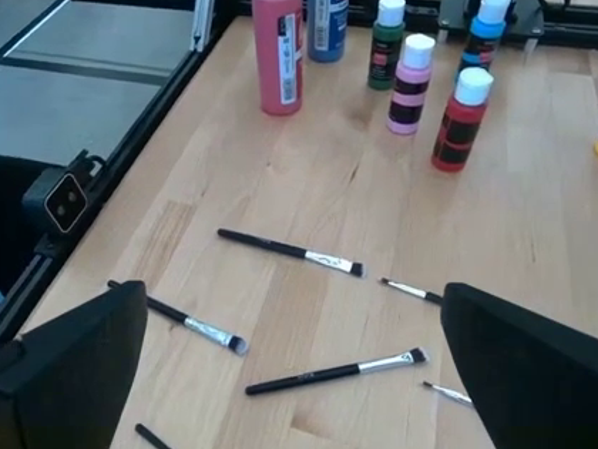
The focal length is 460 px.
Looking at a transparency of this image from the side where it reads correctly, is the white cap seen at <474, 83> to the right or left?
Right.
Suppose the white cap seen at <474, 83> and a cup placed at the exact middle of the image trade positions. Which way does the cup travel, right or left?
Right.
